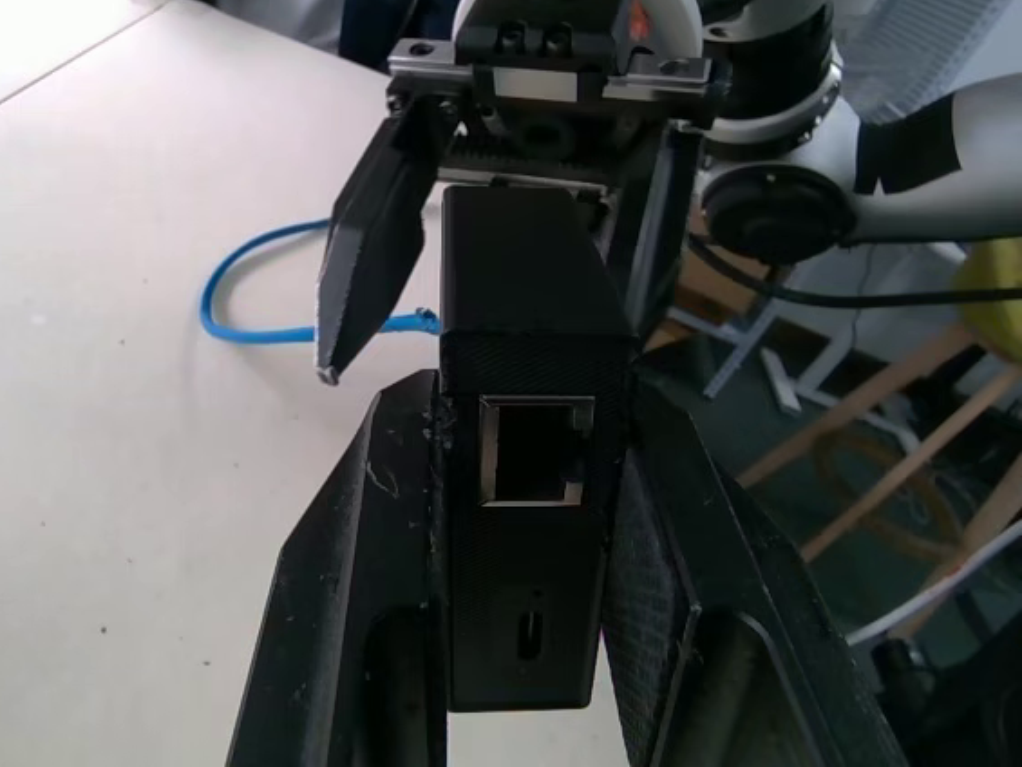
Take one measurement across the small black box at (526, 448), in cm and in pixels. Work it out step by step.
True size: about 2.0 cm
Edges: (444, 447), (623, 451)
Size in the image = sqrt((623 - 444)^2 + (451 - 447)^2) = 179 px
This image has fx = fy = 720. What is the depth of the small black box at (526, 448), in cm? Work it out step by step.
Depth = focal length * true size / size in the image = 720 * 2.0 / 179 = 8.0 cm
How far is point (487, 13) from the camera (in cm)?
15.6
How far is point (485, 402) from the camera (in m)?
0.076
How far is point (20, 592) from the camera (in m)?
0.219
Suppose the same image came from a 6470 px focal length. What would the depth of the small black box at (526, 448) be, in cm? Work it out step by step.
Depth = focal length * true size / size in the image = 6470 * 2.0 / 179 = 72.3 cm
